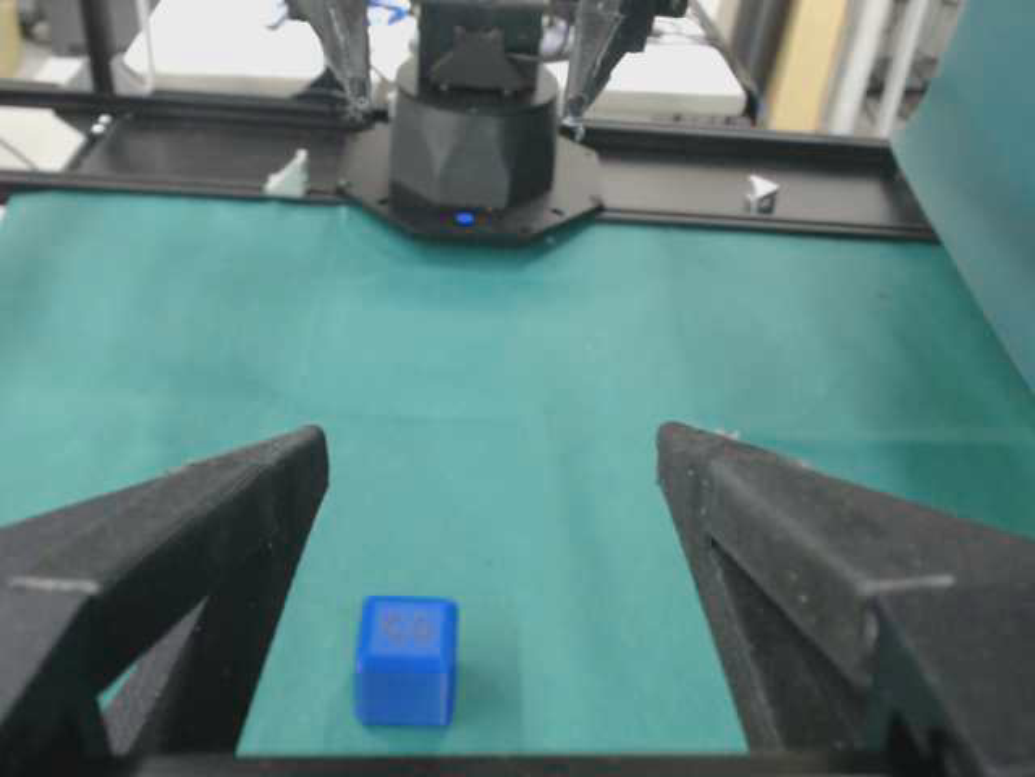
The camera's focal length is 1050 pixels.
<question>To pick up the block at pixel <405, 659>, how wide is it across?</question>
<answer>Roughly 0.04 m</answer>
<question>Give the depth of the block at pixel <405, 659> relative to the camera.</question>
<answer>Roughly 0.41 m</answer>
